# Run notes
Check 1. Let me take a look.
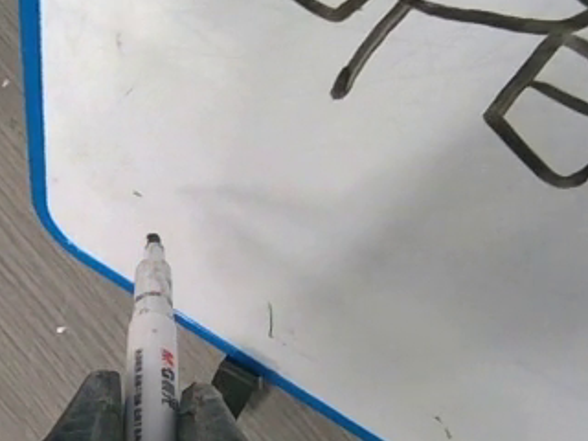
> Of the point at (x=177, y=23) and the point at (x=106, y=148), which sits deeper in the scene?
the point at (x=106, y=148)
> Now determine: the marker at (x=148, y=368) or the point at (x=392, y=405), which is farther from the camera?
the point at (x=392, y=405)
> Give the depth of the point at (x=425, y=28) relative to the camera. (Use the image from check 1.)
15.2 centimetres
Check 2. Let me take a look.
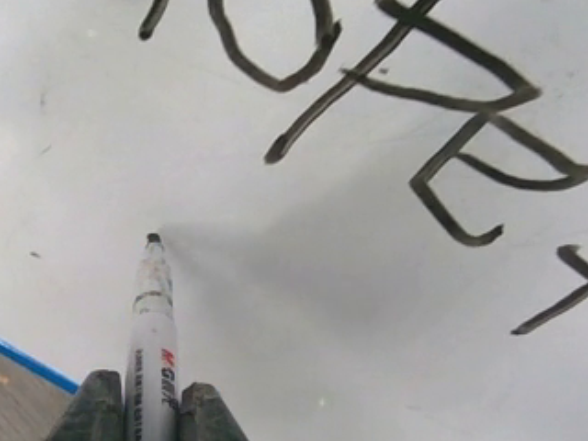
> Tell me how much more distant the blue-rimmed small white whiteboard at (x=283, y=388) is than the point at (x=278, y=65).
6.4 centimetres
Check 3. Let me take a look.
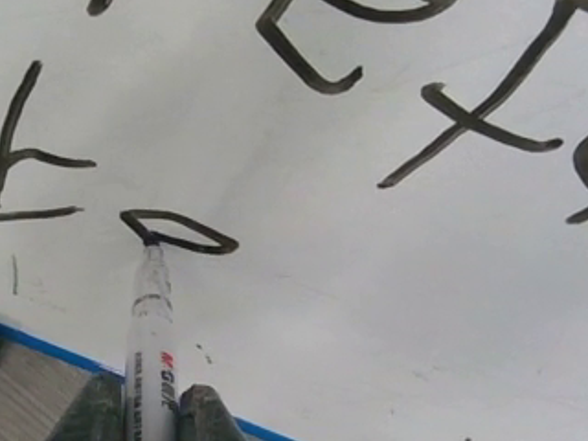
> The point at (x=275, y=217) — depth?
18.0 centimetres
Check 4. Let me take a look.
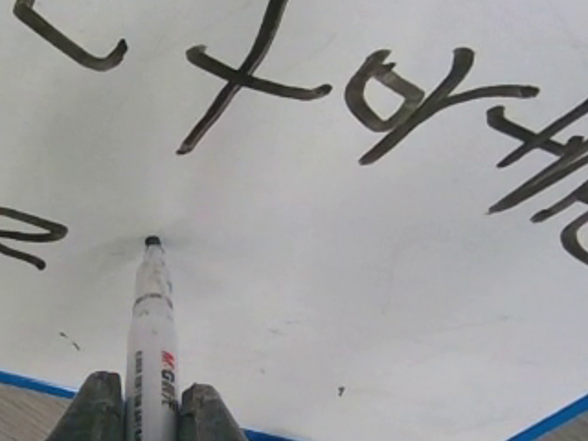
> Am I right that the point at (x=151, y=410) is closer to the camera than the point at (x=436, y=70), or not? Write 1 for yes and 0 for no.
1
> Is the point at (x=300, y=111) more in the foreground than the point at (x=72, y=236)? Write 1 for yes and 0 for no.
1
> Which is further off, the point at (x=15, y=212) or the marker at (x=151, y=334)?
the point at (x=15, y=212)
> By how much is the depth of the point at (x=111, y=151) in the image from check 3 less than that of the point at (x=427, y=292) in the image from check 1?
3.1 centimetres
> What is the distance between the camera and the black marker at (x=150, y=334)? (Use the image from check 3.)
14.9 centimetres
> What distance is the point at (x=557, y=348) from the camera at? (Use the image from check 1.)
19.3 centimetres
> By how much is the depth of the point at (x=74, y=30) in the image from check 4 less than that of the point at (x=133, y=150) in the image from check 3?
2.5 centimetres
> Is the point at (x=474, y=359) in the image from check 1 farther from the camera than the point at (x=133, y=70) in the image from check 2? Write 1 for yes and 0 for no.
1
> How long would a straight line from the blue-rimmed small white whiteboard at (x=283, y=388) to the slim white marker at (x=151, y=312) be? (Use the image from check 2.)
8.2 centimetres
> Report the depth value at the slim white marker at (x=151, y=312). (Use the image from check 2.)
15.4 centimetres
